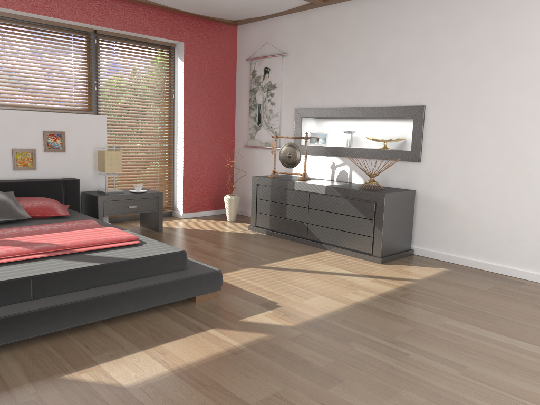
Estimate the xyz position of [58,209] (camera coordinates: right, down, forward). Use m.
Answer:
(-1.78, 0.06, 3.93)

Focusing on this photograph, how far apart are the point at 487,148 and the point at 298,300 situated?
209 cm

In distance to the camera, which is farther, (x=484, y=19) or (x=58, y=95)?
(x=58, y=95)

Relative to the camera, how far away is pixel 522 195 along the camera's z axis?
3.68m

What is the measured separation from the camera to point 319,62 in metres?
5.06

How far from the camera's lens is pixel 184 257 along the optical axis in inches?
117

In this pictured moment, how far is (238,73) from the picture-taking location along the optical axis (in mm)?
6052

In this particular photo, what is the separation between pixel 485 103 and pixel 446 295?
5.46 ft

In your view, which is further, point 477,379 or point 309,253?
point 309,253

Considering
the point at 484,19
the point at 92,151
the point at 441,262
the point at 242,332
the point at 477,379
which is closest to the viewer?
the point at 477,379

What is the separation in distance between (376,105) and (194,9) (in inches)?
85.0

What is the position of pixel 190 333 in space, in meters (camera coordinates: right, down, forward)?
(-0.43, 0.69, 2.49)

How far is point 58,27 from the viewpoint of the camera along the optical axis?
15.5 ft

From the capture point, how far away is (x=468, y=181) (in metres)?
3.98

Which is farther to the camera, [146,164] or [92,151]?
[146,164]

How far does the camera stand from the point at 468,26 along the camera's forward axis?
3887 millimetres

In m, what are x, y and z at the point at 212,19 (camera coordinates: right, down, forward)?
(-0.66, -2.12, 5.41)

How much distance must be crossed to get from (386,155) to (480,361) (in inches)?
101

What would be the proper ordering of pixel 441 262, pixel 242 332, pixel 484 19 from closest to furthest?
pixel 242 332, pixel 484 19, pixel 441 262

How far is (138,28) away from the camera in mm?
5086

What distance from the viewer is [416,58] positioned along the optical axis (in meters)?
4.24

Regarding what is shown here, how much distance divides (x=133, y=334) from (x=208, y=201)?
3642 mm

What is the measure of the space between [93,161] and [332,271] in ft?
9.02
